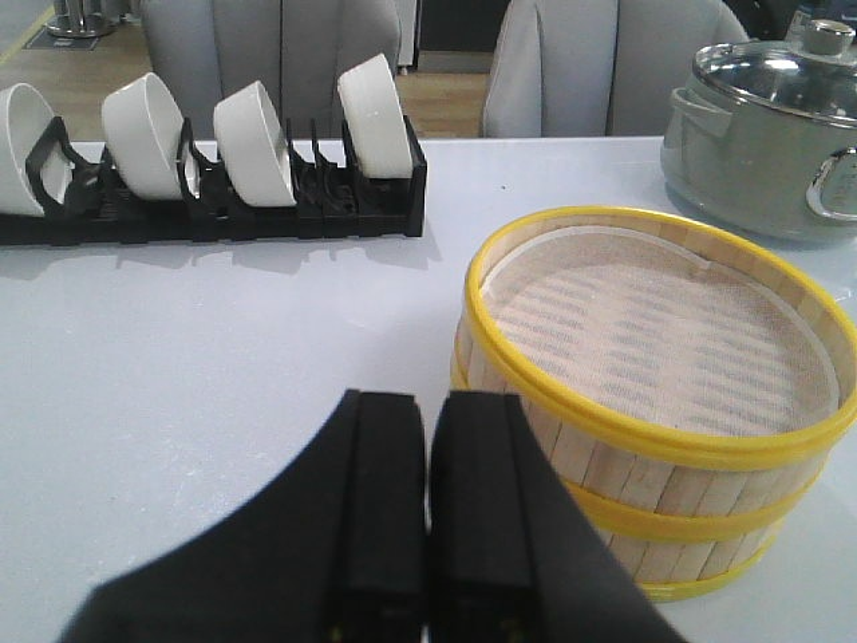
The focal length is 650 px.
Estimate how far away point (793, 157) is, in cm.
63.3
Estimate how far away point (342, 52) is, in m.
1.317
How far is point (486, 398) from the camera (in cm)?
11.0
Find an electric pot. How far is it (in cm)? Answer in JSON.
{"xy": [759, 141], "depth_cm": 64.0}
